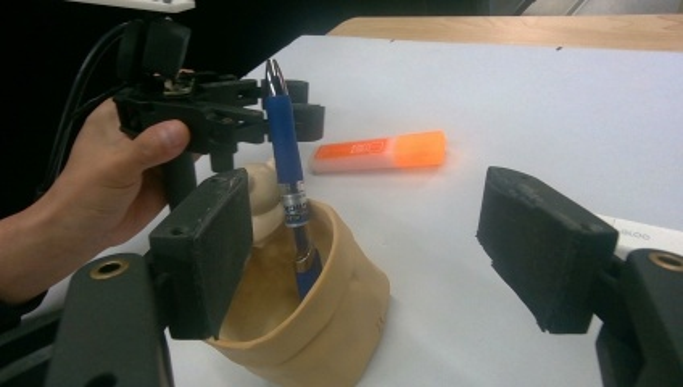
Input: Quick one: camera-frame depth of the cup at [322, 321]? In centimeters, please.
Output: 14 centimeters
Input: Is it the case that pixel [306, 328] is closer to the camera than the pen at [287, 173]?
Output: Yes
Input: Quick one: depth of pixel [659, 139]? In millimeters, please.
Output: 215 millimeters
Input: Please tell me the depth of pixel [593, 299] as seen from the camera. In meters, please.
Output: 0.07 meters
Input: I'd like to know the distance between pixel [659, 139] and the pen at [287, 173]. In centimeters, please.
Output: 23 centimeters
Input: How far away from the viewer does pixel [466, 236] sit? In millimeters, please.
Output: 214 millimeters
